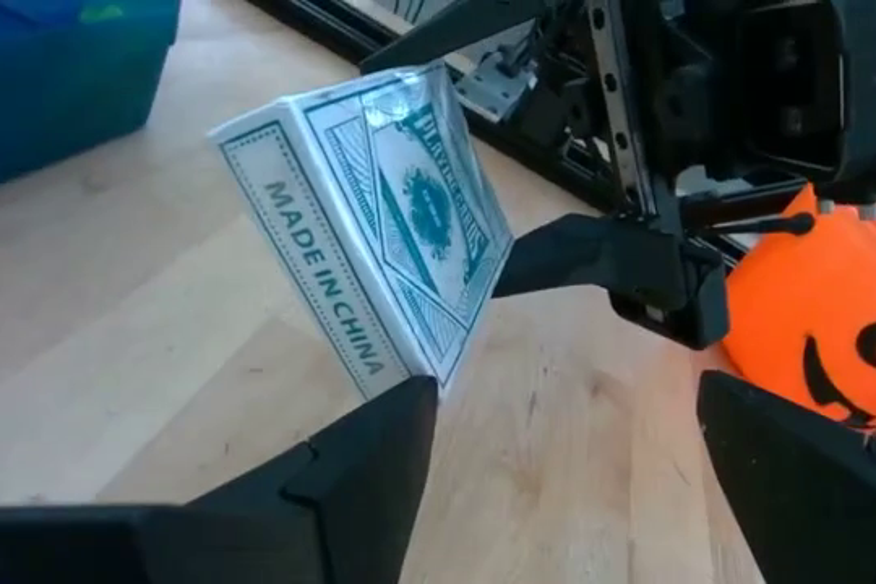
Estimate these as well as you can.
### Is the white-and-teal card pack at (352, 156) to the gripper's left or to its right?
left

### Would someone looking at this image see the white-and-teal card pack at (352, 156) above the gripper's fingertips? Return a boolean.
true

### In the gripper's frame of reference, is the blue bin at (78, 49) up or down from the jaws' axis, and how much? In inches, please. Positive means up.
3.0

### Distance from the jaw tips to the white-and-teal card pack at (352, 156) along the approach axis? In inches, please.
0.4

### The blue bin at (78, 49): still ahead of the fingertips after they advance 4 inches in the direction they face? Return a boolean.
true

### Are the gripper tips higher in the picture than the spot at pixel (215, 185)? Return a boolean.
false

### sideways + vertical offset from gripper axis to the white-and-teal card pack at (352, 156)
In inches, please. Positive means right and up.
[-1.6, 1.8]

